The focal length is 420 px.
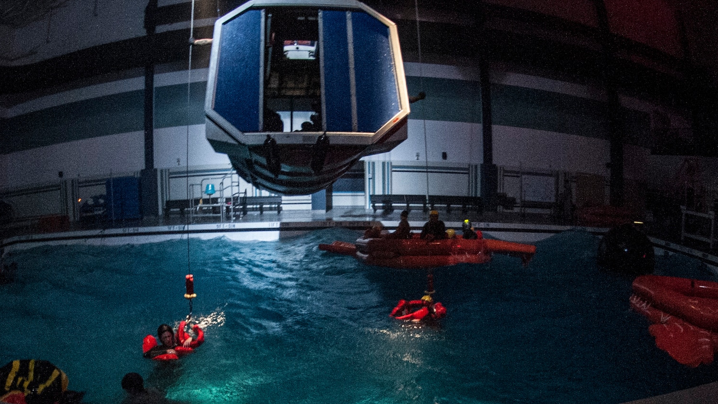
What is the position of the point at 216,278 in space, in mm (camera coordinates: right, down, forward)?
(-2595, 1390, 7448)

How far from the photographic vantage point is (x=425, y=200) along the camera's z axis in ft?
37.4

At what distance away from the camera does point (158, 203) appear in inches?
446

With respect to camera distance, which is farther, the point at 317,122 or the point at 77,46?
the point at 77,46

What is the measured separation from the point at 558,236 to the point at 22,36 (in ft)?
49.0

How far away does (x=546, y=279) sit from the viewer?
716 cm

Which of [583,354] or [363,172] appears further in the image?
[363,172]

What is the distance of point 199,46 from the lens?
36.7 feet

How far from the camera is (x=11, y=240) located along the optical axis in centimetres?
897

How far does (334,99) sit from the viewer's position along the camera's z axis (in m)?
4.49

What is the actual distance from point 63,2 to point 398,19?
30.9ft

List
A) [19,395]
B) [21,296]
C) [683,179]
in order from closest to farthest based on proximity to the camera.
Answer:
[19,395] → [21,296] → [683,179]

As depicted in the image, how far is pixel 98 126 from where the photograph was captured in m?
11.7

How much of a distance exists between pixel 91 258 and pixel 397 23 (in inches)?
349

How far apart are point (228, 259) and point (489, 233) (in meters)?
5.86

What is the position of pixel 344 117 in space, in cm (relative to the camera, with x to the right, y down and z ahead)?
(-16, -87, 442)

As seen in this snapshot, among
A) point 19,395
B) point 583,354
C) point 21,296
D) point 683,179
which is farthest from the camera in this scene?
point 683,179

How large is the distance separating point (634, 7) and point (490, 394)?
1237 centimetres

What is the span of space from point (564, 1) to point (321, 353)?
1197 cm

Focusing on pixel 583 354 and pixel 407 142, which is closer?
pixel 583 354

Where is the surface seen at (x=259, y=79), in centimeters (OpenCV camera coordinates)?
(-107, -129, 449)

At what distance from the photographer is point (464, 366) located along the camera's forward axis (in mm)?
4451

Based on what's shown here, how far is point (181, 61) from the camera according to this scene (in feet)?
37.6
